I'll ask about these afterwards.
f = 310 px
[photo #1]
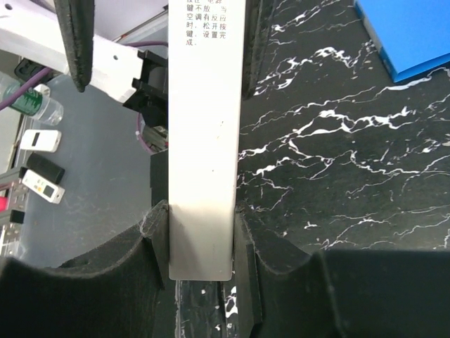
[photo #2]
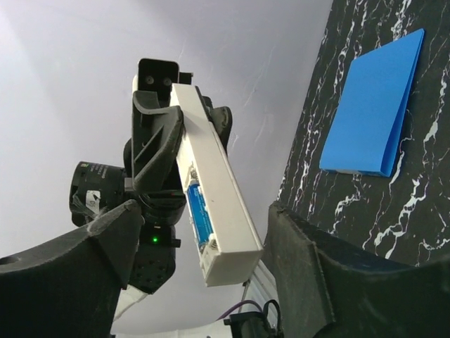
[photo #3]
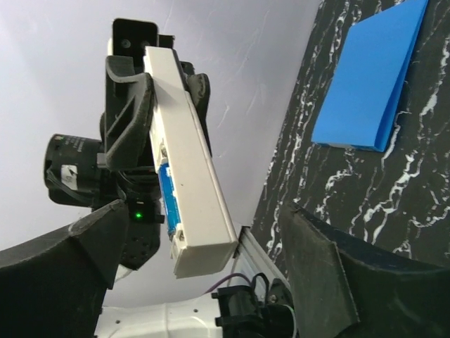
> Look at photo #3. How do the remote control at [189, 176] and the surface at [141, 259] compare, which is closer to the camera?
The remote control at [189, 176].
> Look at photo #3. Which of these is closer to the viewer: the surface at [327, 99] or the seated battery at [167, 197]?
The seated battery at [167, 197].
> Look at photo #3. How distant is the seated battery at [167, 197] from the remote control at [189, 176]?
About 2 cm.
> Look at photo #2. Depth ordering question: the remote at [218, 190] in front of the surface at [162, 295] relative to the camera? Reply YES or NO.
YES.
